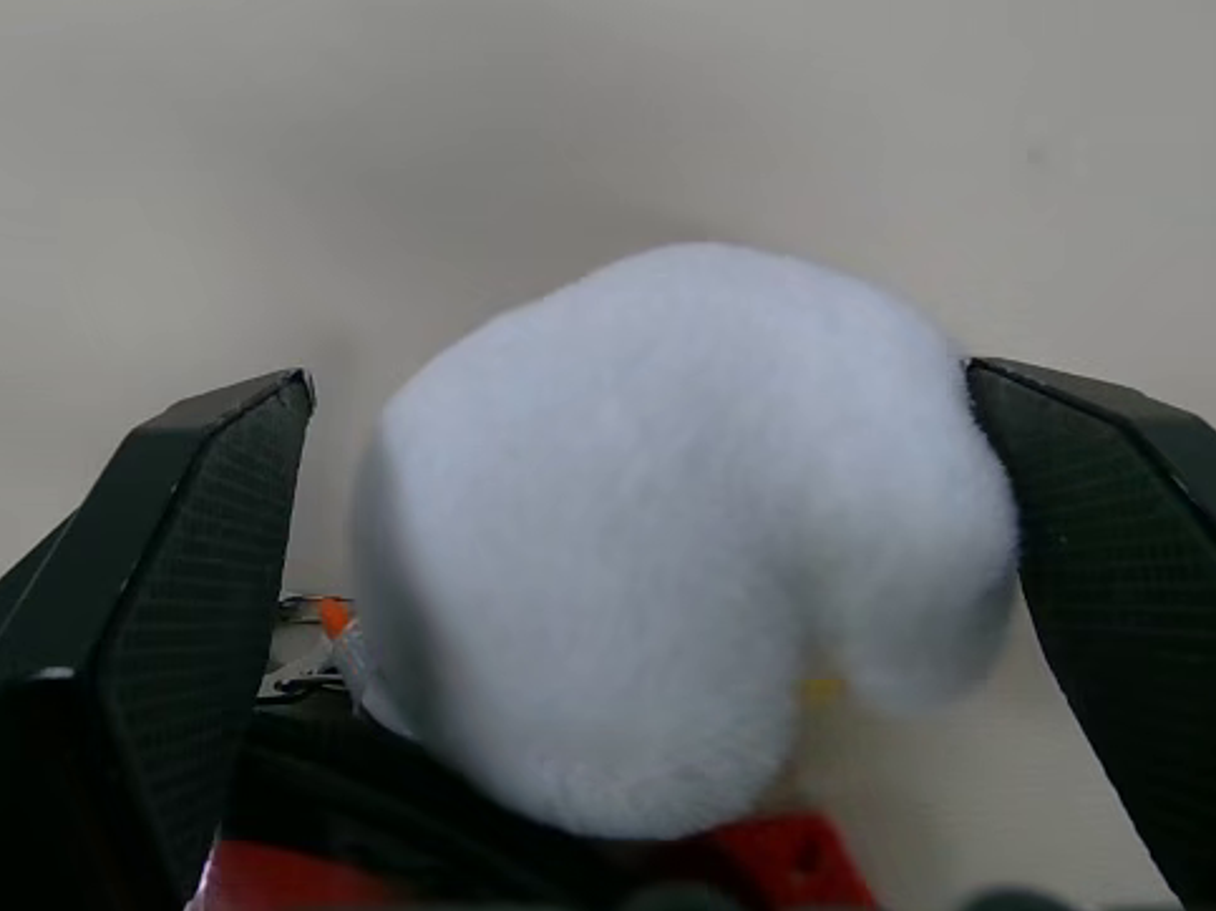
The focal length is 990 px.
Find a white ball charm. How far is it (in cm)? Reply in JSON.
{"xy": [683, 522], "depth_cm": 8.7}
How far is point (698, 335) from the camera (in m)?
0.09
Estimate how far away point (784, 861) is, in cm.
9.5
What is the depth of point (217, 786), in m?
0.07
